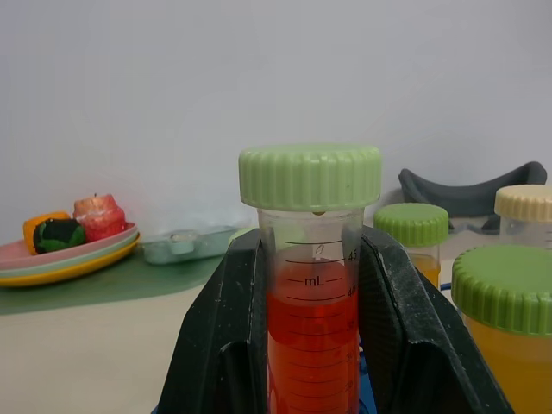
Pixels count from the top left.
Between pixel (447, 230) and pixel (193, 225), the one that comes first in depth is pixel (447, 230).
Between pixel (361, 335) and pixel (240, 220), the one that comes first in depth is pixel (361, 335).
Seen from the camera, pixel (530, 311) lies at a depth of 9.6 cm.
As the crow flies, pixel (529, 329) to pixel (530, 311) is 0.6 cm.
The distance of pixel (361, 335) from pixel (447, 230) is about 10.6 cm.
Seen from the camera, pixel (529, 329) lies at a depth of 9.7 cm.
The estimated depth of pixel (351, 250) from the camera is 8.0 cm.
